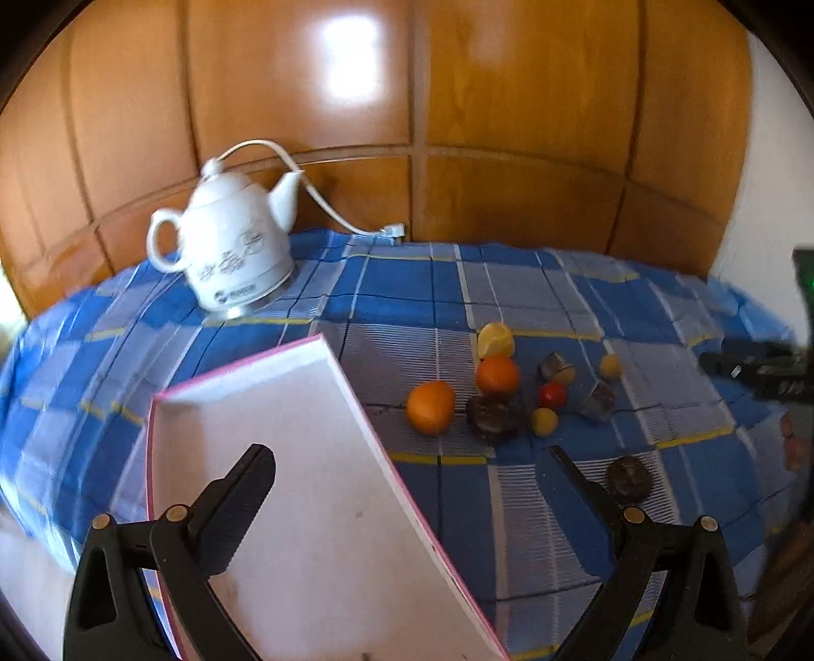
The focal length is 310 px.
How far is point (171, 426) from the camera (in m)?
0.234
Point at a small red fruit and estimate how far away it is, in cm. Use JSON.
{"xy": [551, 393], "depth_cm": 25.5}
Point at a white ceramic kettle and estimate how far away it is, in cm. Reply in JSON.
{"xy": [229, 249], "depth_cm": 30.7}
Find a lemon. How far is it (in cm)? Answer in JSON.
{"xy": [495, 340], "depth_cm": 29.4}
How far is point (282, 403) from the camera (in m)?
0.263
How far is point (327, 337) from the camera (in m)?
0.324
